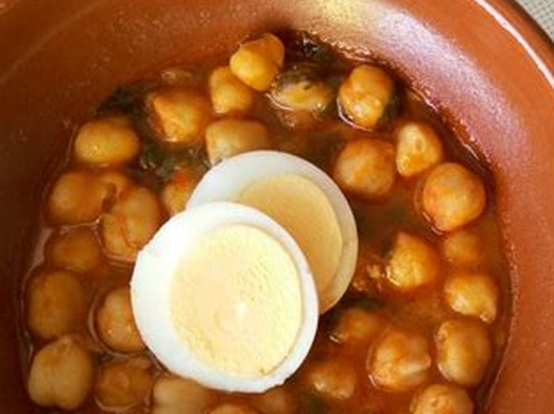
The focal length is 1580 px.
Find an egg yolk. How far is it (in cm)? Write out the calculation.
Location: (237, 300)
Endpoints: (223, 228), (253, 376)
Size in the image = √((253 - 223)² + (376 - 228)²) = 151 px
True size ≈ 3.3 cm
Distance from the camera = focal length · true size / size in the image = 1580 · 3.3 / 151 = 34.5 cm
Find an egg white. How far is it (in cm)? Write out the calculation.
Location: (161, 286)
Endpoints: (154, 236), (286, 377)
Size in the image = √((286 - 154)² + (377 - 236)²) = 193 px
True size ≈ 4.2 cm
Distance from the camera = focal length · true size / size in the image = 1580 · 4.2 / 193 = 34.4 cm
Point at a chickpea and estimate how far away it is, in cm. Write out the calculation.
Location: (131, 222)
Endpoints: (112, 256), (150, 191)
Size in the image = √((150 - 112)² + (256 - 191)²) = 75 px
True size ≈ 1.7 cm
Distance from the camera = focal length · true size / size in the image = 1580 · 1.7 / 75 = 35.8 cm
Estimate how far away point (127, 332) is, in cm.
35.1
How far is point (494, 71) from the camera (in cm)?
34.6
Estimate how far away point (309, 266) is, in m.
0.351
